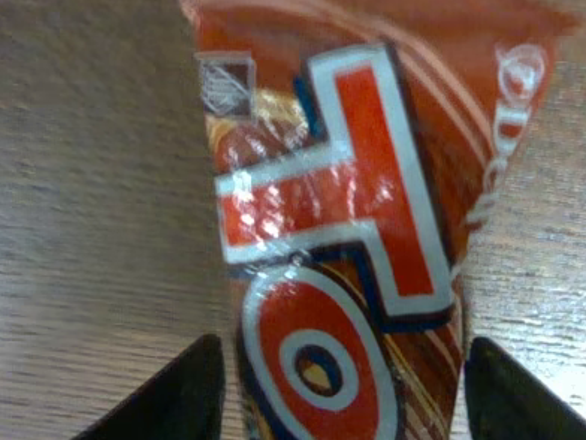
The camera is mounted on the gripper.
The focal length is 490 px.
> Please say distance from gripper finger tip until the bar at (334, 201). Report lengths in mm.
41 millimetres
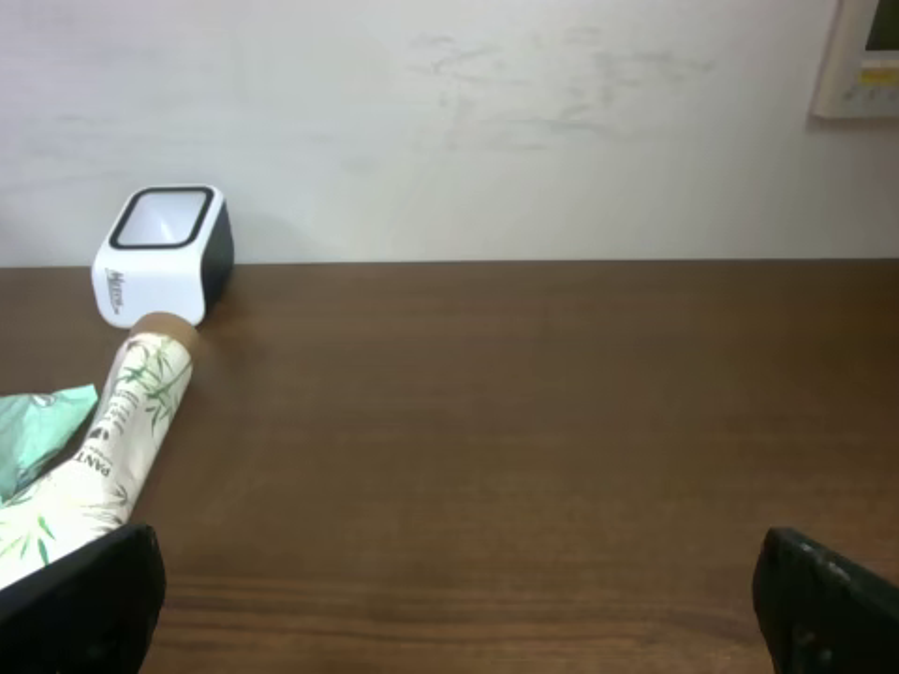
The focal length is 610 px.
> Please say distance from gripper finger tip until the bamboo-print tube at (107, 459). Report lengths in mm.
283 millimetres
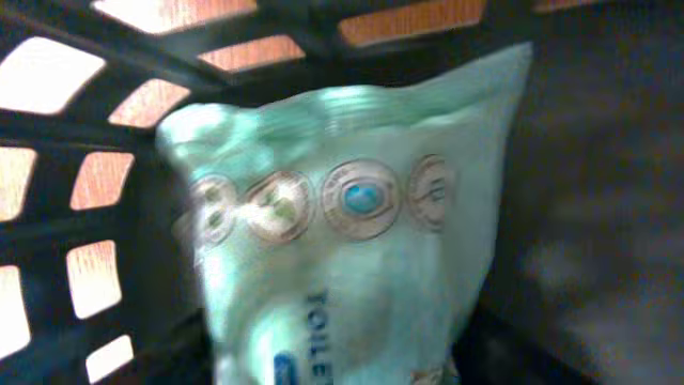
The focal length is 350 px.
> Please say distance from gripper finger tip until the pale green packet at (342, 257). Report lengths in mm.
32 millimetres
